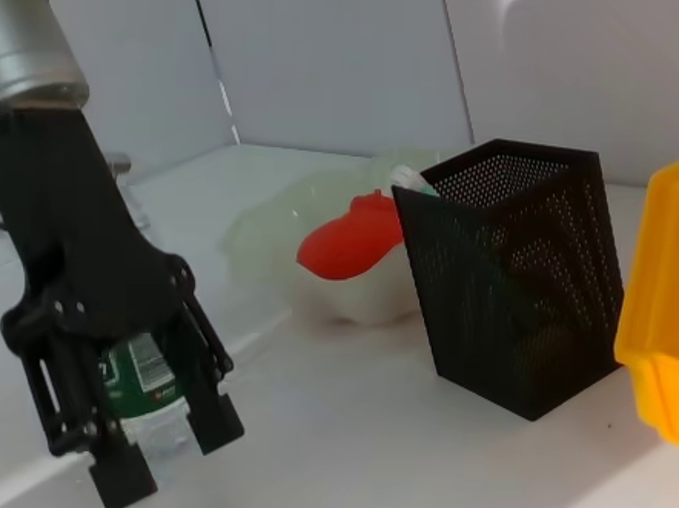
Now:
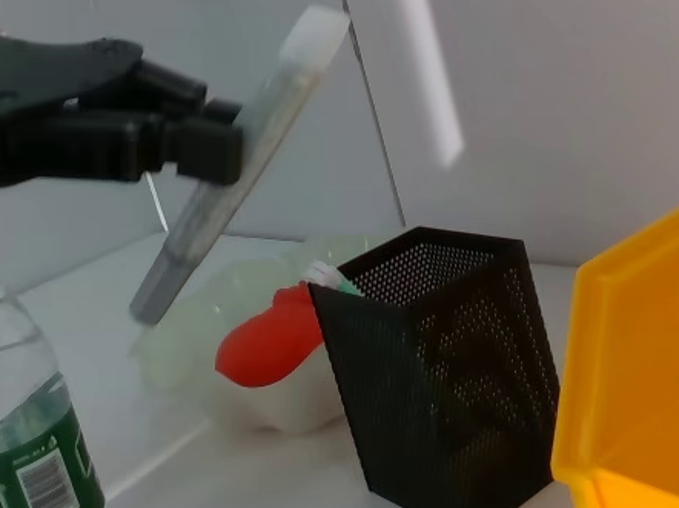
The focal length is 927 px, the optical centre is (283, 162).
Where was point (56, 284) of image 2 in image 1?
[135, 189]
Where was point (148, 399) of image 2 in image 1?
[229, 292]
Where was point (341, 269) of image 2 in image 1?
[423, 174]
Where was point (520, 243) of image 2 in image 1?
[595, 155]
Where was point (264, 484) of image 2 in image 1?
[341, 367]
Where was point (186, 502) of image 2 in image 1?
[269, 380]
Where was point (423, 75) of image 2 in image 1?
out of view
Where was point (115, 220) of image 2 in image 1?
[191, 130]
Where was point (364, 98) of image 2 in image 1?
[442, 18]
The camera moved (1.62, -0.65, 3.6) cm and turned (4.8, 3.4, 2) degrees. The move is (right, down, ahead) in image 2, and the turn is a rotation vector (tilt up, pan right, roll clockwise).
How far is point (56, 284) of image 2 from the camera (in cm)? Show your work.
In image 1: (135, 189)
Lens distortion: small
Corrected for the turn = (135, 189) rotated by (-4.8, -3.4, -2) degrees = (79, 274)
Shift in x = 79 - 56 = 23 px
Pixels from centre = 79 - 283 = -204 px
Depth = (focal length * move right - pixels from centre * move ahead) / shift = (927 * 1.62 - (-204) * 3.6) / 23 = (1501.74 - (-734.4)) / 23 = 2236.14 / 23 = 97.2 cm
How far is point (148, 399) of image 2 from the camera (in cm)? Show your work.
In image 1: (229, 292)
Lens distortion: small
Corrected for the turn = (229, 292) rotated by (-4.8, -3.4, -2) degrees = (178, 376)
Shift in x = 178 - 148 = 30 px
Pixels from centre = 178 - 283 = -105 px
Depth = (focal length * move right - pixels from centre * move ahead) / shift = (927 * 1.62 - (-105) * 3.6) / 30 = (1501.74 - (-378)) / 30 = 1879.74 / 30 = 62.7 cm
